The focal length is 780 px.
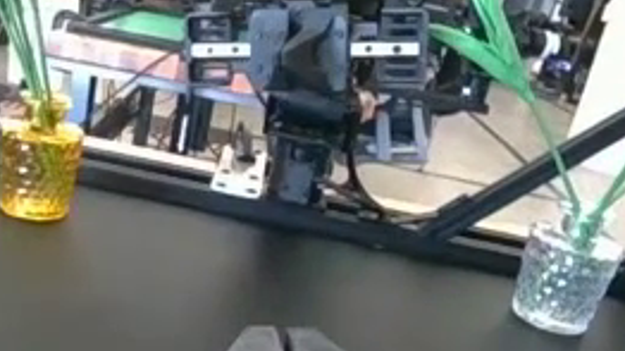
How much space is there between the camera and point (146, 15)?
2.367 metres

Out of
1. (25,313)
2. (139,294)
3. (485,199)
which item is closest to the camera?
(25,313)

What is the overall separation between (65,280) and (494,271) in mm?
420

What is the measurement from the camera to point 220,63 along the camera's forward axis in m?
0.612

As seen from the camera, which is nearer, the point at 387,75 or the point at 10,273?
the point at 10,273

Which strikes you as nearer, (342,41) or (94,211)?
(342,41)

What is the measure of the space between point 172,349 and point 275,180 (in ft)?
1.027

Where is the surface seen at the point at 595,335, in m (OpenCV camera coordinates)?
(0.232, 0.134, 0.664)

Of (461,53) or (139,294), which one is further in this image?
(461,53)

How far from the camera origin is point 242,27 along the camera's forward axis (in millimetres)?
614

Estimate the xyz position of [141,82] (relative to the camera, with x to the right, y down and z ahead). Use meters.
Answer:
(-0.399, -0.215, 1.784)

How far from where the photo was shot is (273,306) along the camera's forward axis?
57.0cm

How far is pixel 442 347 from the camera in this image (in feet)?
1.880

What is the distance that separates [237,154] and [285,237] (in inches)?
7.24

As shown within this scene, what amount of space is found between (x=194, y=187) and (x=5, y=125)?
7.77 inches

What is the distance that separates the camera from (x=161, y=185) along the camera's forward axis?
2.464 feet

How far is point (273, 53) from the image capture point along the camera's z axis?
0.587 metres

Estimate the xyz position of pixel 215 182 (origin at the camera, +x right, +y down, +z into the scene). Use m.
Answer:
(-0.098, 0.008, 0.770)

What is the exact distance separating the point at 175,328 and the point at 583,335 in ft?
1.147

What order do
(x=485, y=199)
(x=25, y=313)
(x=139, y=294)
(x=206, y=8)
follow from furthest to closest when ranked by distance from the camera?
(x=485, y=199) → (x=206, y=8) → (x=139, y=294) → (x=25, y=313)

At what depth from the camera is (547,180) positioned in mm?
754

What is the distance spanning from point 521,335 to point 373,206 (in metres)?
0.214

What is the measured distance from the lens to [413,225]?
2.526 feet
